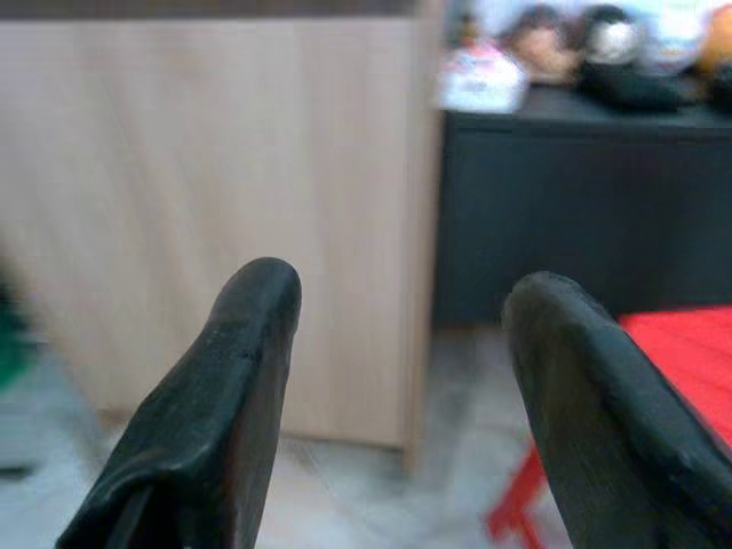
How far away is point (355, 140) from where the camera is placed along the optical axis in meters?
0.441

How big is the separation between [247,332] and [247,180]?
441 millimetres

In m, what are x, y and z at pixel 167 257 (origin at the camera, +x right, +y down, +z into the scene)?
(-0.244, -0.015, 0.567)

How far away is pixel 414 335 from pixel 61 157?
451 mm

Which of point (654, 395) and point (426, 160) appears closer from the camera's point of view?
point (654, 395)

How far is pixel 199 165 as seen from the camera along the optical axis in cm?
48.7

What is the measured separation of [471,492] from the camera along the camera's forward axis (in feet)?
2.504

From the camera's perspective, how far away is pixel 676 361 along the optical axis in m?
0.398

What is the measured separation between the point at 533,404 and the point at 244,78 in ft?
1.373

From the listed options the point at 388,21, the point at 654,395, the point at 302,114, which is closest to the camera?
the point at 654,395

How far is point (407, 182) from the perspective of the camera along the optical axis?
1.494 ft

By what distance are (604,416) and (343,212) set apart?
434 mm

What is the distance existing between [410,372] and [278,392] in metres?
0.535

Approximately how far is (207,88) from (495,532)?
0.704 meters

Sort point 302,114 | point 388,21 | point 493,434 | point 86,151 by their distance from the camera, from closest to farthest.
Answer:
point 388,21 → point 302,114 → point 86,151 → point 493,434

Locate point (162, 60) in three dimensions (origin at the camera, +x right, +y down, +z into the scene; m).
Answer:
(-0.189, -0.196, 0.430)

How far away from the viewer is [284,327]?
8.9cm

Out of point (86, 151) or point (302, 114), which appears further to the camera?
point (86, 151)

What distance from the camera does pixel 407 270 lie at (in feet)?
1.689

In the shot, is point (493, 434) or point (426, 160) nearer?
point (426, 160)

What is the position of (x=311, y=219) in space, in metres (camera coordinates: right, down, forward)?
(-0.059, -0.055, 0.499)

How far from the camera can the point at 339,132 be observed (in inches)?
17.28

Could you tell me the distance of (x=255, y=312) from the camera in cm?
7.7
